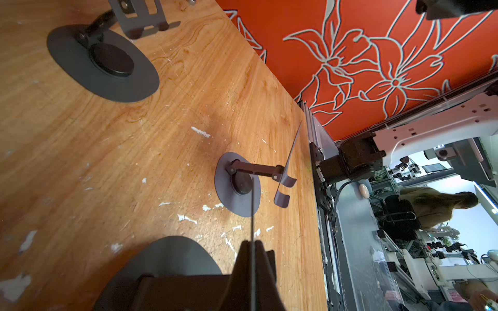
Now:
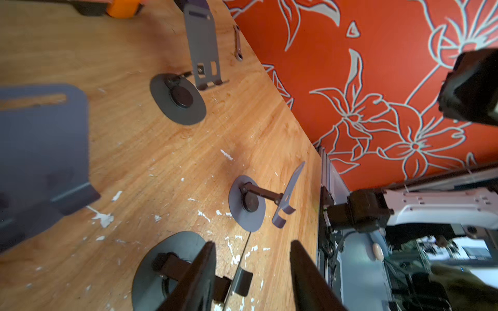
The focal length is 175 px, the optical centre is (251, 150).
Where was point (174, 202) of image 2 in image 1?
[139, 215]
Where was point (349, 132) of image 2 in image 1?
[330, 79]
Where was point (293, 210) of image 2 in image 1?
[294, 180]
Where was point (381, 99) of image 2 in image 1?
[362, 34]
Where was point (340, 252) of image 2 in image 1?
[336, 203]
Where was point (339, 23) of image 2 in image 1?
out of view
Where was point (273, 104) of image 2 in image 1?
[245, 58]
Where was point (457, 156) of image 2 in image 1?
[434, 85]
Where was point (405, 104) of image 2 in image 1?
[386, 37]
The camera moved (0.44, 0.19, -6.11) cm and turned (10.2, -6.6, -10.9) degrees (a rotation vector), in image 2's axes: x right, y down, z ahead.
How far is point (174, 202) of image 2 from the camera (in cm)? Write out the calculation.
Same point in image 1: (139, 215)
Lens distortion: small
Corrected for the turn = (139, 215) rotated by (-10.2, 6.6, 10.9) degrees = (146, 226)
Disparity in x = 146 − 174 = -28 px
Pixels from centre = 146 − 251 = -105 px
Depth = (focal length × move right − pixels from centre × move ahead) / disparity = (175 × 0.44 − (-105) × (-6.11)) / (-28) = (77 − 641.55) / (-28) = -564.55 / (-28) = 20.2 cm
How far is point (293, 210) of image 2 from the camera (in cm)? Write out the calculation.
Same point in image 1: (294, 180)
Lens distortion: small
Corrected for the turn = (294, 180) rotated by (-10.2, 6.6, 10.9) degrees = (309, 225)
Disparity in x = 309 − 293 = 16 px
Pixels from centre = 309 − 251 = 58 px
Depth = (focal length × move right − pixels from centre × move ahead) / disparity = (175 × 0.44 − 58 × (-6.11)) / 16 = (77 − (-354.38)) / 16 = 431.38 / 16 = 27.0 cm
